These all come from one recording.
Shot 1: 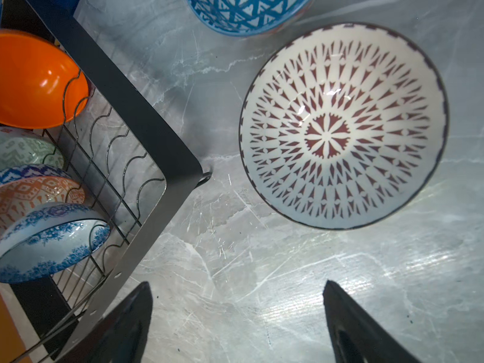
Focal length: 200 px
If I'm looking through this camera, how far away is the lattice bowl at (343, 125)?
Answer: Approximately 6.2 inches
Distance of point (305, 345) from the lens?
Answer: Approximately 8.8 inches
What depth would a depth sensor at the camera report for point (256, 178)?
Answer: Approximately 5.9 inches
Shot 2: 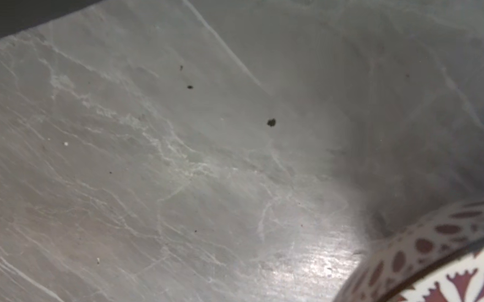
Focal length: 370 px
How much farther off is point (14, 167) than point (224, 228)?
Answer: Approximately 1.3 inches
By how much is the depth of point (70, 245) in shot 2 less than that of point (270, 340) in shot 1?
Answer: 2.1 inches
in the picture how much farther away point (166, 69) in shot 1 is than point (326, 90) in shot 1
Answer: Approximately 3.0 inches
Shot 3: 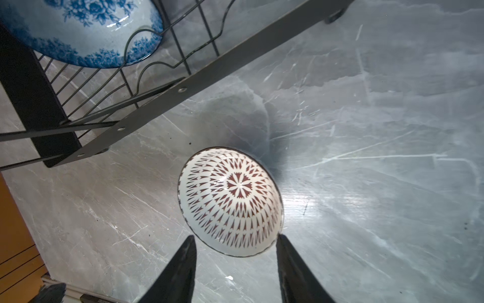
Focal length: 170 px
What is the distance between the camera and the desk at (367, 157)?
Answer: Approximately 6.8 inches
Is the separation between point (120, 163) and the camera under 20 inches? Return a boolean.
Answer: True
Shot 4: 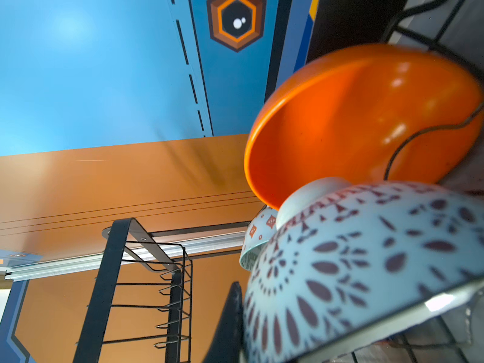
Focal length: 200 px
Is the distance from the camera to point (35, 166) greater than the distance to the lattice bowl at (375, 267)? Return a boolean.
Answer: True
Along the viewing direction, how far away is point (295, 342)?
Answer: Approximately 2.0 inches
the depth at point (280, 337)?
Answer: Approximately 2.1 inches
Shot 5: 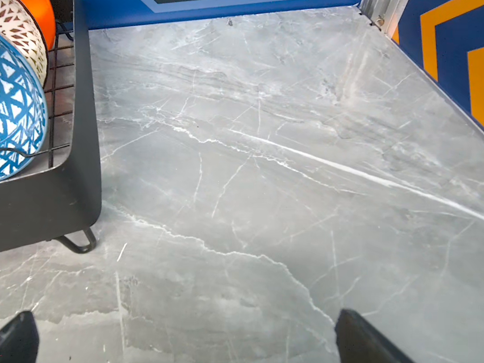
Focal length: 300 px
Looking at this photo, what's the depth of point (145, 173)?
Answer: Approximately 8.7 inches
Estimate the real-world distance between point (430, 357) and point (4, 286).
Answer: Approximately 9.2 inches
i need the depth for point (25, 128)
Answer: Approximately 7.7 inches
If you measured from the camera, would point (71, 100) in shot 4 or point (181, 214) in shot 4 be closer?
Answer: Point (71, 100) in shot 4
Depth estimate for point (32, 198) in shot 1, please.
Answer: Approximately 10.0 inches
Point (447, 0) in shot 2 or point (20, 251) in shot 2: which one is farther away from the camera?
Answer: Point (20, 251) in shot 2
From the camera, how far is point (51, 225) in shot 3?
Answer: Approximately 17.4 inches
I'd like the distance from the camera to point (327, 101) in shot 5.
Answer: Approximately 11.3 inches
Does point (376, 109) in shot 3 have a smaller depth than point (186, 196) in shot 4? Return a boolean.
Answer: True
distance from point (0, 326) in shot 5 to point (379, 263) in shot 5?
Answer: Approximately 8.7 inches
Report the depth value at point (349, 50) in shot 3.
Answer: Approximately 6.2 inches
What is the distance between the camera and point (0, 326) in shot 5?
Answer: Approximately 6.0 inches
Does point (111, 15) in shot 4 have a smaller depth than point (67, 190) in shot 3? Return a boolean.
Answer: True
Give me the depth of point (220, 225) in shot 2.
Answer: Approximately 6.1 inches
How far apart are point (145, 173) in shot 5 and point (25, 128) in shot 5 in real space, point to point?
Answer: Approximately 3.7 inches
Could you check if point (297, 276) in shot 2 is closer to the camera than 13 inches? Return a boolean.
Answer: True
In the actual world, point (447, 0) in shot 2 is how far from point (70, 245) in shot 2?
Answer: Approximately 7.2 inches
